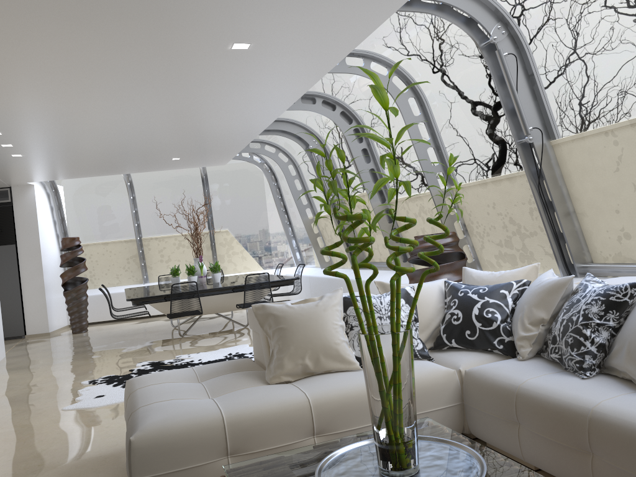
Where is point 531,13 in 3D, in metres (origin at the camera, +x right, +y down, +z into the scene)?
(1.70, -1.78, 4.37)

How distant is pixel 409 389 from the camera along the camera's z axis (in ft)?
6.43

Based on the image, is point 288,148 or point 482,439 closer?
point 482,439

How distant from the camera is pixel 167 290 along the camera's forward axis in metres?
8.43

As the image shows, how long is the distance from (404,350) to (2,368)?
7288 mm

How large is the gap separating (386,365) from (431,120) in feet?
15.4

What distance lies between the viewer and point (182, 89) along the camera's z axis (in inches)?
214

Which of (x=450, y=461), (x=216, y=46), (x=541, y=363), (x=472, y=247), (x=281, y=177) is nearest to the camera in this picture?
(x=450, y=461)

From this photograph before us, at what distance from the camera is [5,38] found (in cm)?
381

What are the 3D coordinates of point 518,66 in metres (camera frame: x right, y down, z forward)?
(1.68, -1.44, 4.63)

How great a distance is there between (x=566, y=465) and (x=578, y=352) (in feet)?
1.83

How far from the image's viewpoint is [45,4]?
3371 millimetres

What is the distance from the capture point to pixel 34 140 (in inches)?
273

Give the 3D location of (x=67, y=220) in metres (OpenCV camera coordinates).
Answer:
(-5.30, -0.37, 11.66)

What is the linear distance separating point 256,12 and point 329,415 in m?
2.70

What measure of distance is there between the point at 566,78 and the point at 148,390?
386 centimetres

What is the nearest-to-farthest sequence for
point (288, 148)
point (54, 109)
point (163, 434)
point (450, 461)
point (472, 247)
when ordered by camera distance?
point (450, 461), point (163, 434), point (54, 109), point (472, 247), point (288, 148)

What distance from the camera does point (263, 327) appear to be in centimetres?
351

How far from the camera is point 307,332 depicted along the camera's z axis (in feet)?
10.9

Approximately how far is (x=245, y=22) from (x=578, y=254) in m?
3.36

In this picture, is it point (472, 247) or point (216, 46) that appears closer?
point (216, 46)

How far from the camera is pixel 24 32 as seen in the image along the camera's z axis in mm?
3746

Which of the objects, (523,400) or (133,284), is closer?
(523,400)
